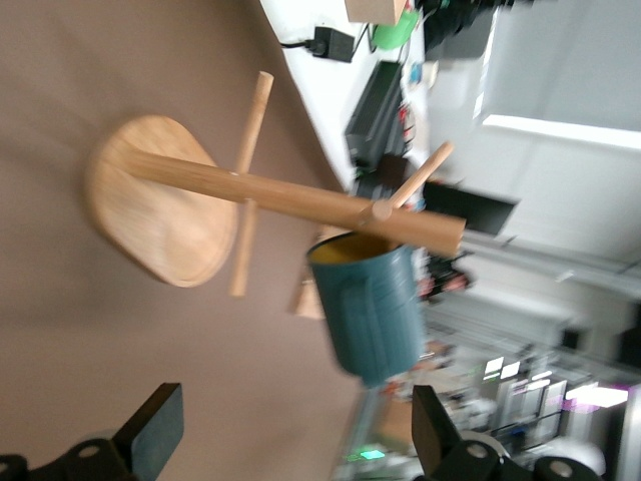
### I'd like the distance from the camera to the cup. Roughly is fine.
265 millimeters.

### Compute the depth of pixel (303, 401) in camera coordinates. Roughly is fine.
1059 millimeters.

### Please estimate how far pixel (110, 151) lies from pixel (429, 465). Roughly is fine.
324 millimeters.

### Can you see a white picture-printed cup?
No.

